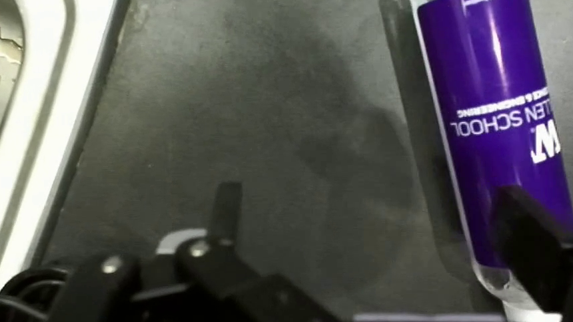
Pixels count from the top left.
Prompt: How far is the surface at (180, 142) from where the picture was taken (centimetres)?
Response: 26.1 centimetres, roughly.

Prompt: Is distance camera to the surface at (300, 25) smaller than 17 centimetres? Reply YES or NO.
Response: NO.

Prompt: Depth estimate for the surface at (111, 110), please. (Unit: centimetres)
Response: 26.1 centimetres.

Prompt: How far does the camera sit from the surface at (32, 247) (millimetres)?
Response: Its depth is about 271 millimetres.

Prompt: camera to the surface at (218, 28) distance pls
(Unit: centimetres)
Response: Roughly 25.1 centimetres from the viewpoint.

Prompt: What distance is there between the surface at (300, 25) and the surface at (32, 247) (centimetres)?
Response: Straight line: 19.1 centimetres.

